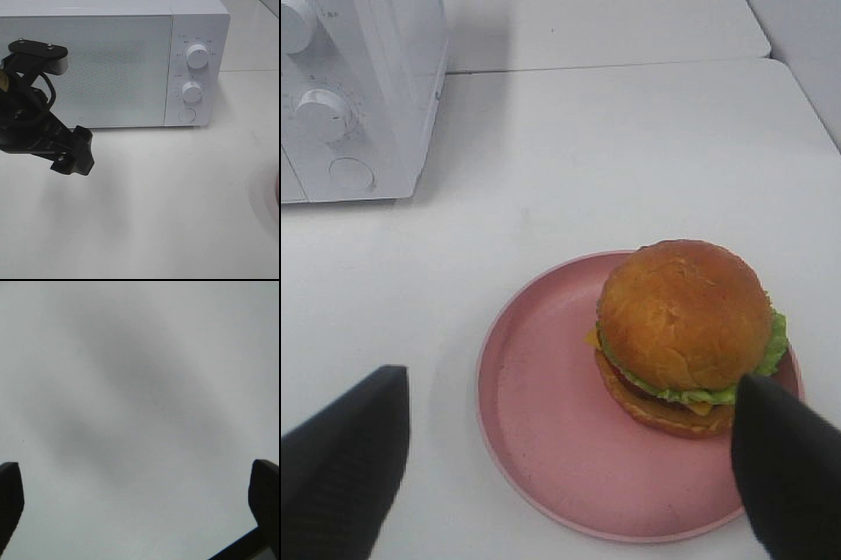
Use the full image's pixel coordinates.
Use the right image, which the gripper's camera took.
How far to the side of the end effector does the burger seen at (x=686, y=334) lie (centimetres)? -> 6.0 cm right
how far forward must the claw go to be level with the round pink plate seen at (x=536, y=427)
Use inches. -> 7.8 in
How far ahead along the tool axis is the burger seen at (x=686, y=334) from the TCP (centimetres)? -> 16.7 cm
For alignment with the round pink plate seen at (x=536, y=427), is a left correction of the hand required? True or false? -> True
